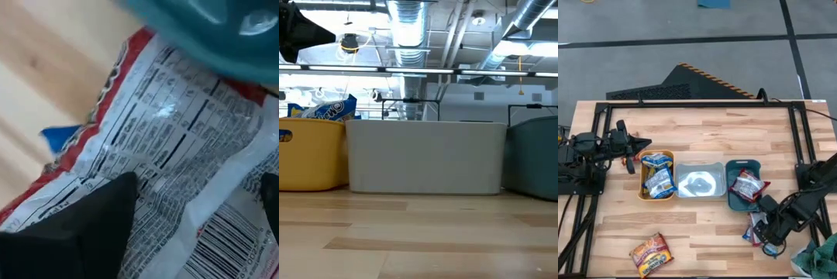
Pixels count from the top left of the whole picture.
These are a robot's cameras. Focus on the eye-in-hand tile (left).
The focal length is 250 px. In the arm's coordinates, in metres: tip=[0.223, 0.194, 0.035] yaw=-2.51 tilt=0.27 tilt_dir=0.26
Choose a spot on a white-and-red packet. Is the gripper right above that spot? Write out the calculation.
White-and-red packet: at (189, 162)
Spot straight below the gripper: (213, 149)
Gap right in the image ~ -0.005 m
Gap up in the image ~ 0.010 m, ignoring height (the point only appears below the landing spot because of the viewpoint)
Image right, in the arm's axes = (cos(yaw), sin(yaw)) = (cos(-2.51), sin(-2.51)) = (-0.807, -0.590)
Image up, in the arm's axes = (-sin(yaw), cos(yaw)) = (0.590, -0.807)
Move = gap right * image right + gap up * image up = -0.005 * (-0.807, -0.590) + 0.010 * (0.590, -0.807) = (0.010, -0.005) m
Goal = tip + move = (0.223, 0.194) + (0.010, -0.005) = (0.233, 0.189) m
Distance to move = sqrt(0.010**2 + (-0.005)**2) = 0.011 m
Lined up (within 0.02 m)? 0.011 < 0.02, so yes
